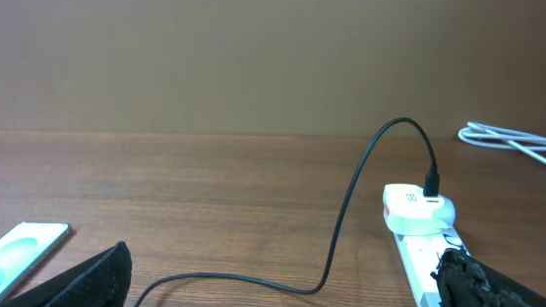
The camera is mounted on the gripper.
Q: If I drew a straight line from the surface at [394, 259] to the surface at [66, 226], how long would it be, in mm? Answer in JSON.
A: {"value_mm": 381}
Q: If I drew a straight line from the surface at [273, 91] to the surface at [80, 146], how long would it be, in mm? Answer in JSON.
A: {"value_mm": 381}
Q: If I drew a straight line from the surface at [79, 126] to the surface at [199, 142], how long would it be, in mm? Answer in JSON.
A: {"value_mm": 269}
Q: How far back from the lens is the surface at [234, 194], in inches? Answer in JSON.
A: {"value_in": 18.1}
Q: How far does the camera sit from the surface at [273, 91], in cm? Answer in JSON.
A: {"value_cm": 60.4}
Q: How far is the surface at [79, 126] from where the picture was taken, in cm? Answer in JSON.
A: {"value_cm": 67.4}
